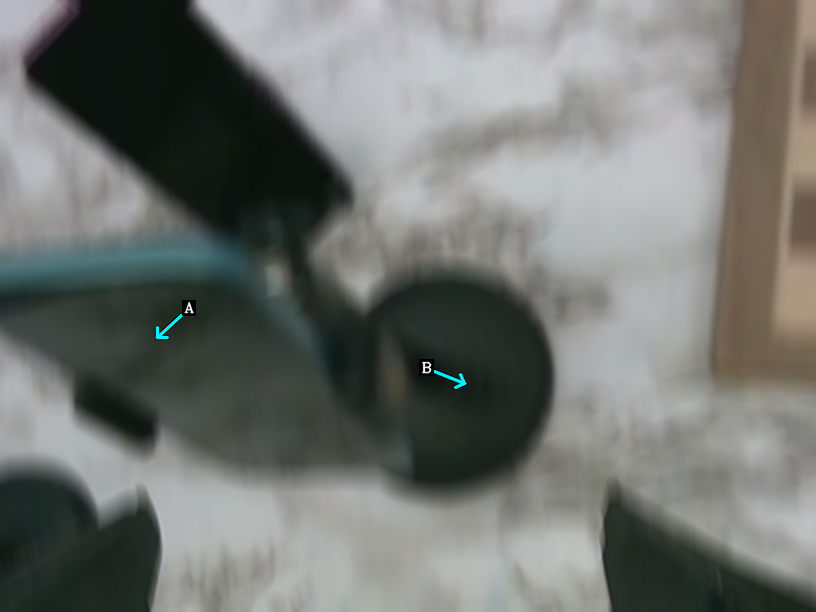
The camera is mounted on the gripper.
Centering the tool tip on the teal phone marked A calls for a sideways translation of five centimetres to the left.
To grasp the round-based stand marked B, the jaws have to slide right.
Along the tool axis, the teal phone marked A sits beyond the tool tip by four centimetres.
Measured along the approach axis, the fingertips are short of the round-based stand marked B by seventeen centimetres.
